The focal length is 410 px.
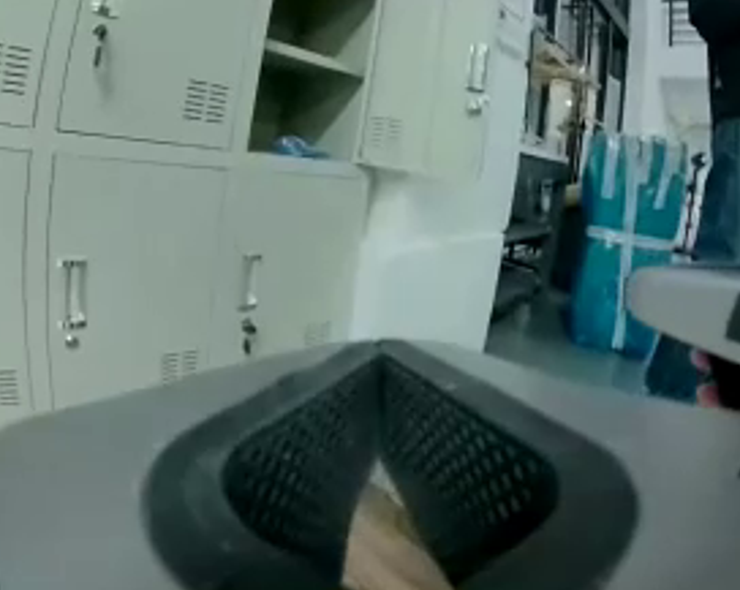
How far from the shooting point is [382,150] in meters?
0.78

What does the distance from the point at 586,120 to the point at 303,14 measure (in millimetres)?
3259

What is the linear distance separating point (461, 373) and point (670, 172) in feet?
5.76

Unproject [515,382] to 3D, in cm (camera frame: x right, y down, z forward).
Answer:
(3.4, 2.2, 9.8)

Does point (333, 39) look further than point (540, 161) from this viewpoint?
No

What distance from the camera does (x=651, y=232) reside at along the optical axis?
1446 millimetres

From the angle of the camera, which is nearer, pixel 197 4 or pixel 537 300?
pixel 197 4

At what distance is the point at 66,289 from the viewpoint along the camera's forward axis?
524 millimetres

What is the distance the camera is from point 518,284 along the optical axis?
1.95 m

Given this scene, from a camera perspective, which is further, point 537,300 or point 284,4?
point 537,300

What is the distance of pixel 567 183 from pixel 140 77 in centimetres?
184.9

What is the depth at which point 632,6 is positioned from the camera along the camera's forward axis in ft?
12.68

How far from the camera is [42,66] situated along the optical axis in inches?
15.02

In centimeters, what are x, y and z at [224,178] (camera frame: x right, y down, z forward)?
(-23.6, -17.7, 62.0)

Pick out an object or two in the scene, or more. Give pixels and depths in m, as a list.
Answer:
- locker bank (42, 104): 0.404 m

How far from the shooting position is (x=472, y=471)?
0.09 m

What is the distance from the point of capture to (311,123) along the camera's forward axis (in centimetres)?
95.9

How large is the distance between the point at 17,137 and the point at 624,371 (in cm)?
186.0
